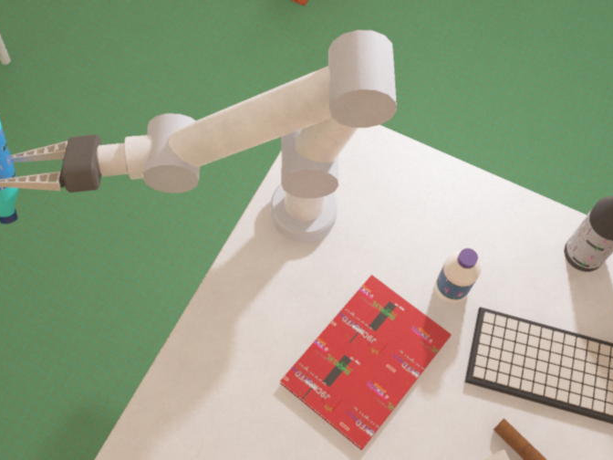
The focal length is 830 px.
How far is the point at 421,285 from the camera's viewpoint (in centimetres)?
138.5

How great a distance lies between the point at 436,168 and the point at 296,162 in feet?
1.201

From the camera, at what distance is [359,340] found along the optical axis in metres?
1.320

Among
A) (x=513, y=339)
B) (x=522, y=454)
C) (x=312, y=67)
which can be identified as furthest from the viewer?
(x=312, y=67)

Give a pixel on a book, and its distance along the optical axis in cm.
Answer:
[365,360], 130.6 cm

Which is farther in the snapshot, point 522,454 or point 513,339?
point 513,339

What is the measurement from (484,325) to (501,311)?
0.050 metres

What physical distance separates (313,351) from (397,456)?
0.669 ft

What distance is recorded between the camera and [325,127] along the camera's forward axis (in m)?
1.151

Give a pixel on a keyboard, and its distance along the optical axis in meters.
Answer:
(590,377), 1.312 meters

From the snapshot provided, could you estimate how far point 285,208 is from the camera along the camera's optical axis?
139.6 cm

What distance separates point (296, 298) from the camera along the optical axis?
136.0 cm

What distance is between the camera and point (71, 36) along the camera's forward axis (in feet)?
8.422

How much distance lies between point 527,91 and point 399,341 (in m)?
1.490

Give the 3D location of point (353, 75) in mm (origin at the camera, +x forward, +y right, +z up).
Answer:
(1051, 60, 196)

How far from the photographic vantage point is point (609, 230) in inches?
50.72

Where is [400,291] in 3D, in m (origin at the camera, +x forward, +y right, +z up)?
(1.377, 0.157, -0.102)

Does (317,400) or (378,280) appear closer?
(317,400)

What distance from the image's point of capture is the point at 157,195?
233.1 cm
